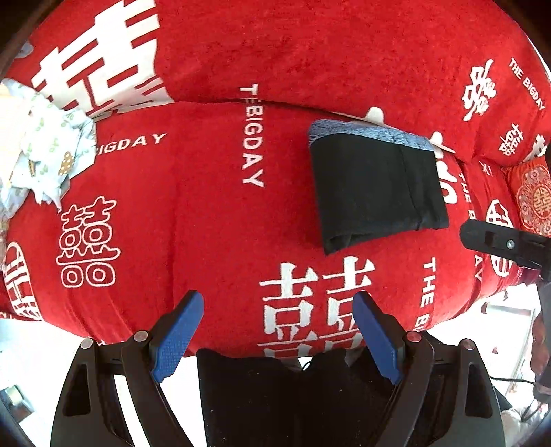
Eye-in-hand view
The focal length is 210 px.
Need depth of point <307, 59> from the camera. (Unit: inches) 10.6 inches.
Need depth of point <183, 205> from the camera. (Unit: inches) 14.0 inches.
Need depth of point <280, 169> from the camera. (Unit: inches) 14.3 inches.
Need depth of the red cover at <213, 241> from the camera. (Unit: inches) 13.4 inches.
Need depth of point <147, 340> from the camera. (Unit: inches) 2.7 inches.
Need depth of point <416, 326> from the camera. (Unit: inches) 15.0 inches.
